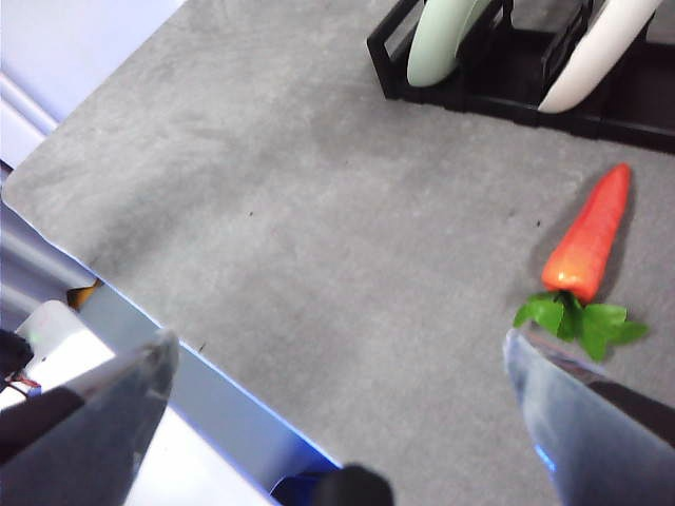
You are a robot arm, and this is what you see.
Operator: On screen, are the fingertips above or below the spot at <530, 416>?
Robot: above
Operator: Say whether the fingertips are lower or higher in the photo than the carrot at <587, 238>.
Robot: lower
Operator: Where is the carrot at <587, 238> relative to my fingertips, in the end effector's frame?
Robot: right by 18.0 centimetres; down by 4.7 centimetres; forward by 21.7 centimetres
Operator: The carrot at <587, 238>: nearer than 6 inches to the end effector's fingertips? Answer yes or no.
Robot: no
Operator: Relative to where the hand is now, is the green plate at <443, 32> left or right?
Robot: right
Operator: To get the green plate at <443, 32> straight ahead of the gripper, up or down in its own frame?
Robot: up
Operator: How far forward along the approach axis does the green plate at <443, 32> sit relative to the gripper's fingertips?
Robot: around 33.0 centimetres
